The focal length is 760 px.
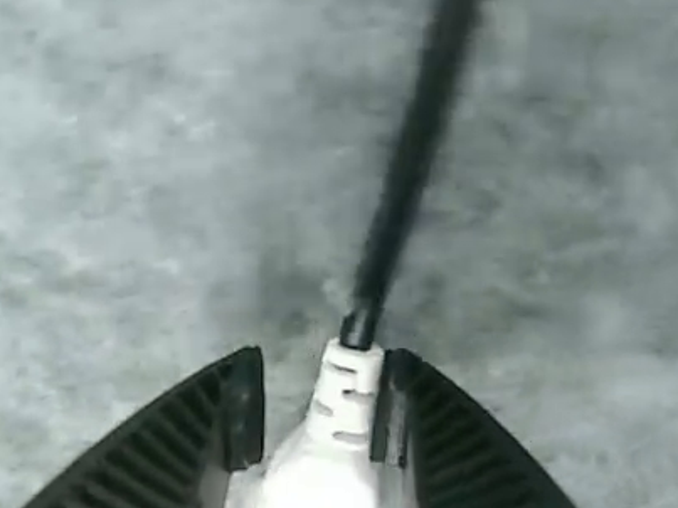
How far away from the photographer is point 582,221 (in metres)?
0.13

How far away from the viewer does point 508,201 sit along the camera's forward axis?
0.12m

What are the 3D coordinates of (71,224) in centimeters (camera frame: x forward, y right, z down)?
(13.3, -4.7, -0.5)

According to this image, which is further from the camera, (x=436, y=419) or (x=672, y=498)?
(x=672, y=498)

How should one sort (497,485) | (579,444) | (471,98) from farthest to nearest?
(579,444), (471,98), (497,485)

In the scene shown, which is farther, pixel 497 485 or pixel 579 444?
pixel 579 444

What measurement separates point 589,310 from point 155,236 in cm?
7.5

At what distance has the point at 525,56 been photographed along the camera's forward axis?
0.12 meters

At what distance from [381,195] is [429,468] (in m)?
0.05

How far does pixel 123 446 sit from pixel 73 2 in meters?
0.07

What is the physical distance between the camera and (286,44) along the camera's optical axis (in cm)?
11.9

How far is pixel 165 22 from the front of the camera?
0.393 ft

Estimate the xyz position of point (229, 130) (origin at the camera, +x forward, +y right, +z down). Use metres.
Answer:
(0.124, -0.018, -0.020)

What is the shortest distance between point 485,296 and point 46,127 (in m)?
0.08

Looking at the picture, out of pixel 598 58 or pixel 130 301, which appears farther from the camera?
pixel 130 301

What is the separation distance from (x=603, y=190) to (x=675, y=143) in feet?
0.04

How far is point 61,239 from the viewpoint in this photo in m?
0.13

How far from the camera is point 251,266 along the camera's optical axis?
0.432 feet

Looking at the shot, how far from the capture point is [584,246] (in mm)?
127

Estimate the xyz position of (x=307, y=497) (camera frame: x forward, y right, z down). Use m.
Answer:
(0.133, -0.006, 0.042)

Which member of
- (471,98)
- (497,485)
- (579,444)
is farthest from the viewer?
(579,444)

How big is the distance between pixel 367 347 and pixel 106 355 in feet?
0.16

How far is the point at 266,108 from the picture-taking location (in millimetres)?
122
